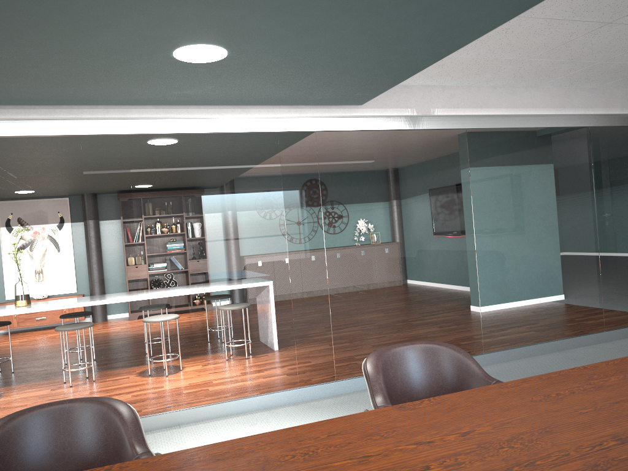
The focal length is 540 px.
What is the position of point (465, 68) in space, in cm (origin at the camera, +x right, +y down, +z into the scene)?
(103, -114, 371)

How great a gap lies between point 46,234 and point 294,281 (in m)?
6.24

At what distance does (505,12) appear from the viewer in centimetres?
230

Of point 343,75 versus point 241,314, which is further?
point 241,314

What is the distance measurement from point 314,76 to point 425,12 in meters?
0.93

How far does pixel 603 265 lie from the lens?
4.75m

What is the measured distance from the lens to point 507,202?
441 centimetres

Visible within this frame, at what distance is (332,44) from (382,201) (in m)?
1.69

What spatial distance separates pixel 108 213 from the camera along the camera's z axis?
3.39 meters

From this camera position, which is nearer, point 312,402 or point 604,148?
point 312,402

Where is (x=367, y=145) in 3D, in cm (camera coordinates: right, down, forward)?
(39, -66, 399)

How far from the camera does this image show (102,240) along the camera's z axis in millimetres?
3381

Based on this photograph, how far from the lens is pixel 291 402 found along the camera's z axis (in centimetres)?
375

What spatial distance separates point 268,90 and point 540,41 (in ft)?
5.40

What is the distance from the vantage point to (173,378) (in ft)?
11.5

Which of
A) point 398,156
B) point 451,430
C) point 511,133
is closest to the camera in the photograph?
point 451,430

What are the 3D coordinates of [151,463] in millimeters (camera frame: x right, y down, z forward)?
(-354, 496, 1182)

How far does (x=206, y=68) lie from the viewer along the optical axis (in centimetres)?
272

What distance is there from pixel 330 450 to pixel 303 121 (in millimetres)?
2922

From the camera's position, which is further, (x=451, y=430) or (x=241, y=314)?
(x=241, y=314)

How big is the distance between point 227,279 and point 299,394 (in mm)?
951

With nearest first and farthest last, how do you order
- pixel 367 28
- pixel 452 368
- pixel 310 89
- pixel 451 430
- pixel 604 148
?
pixel 451 430 < pixel 452 368 < pixel 367 28 < pixel 310 89 < pixel 604 148

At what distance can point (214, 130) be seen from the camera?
11.8ft
